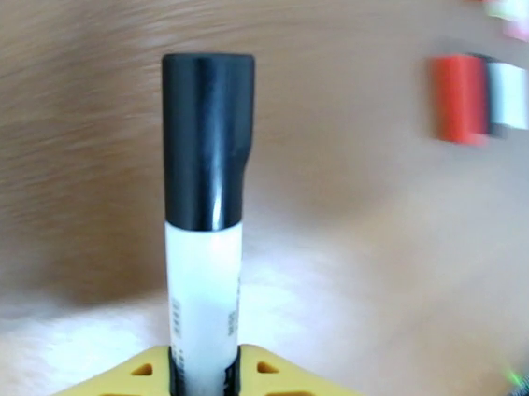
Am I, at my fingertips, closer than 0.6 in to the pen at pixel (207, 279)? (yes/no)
No
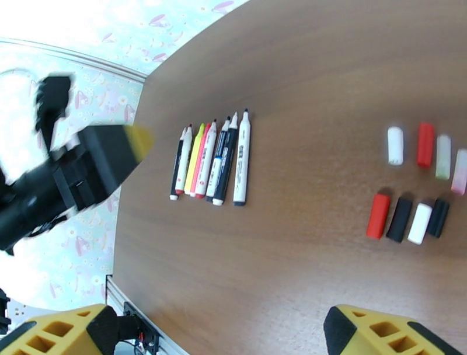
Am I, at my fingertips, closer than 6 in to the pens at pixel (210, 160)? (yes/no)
No
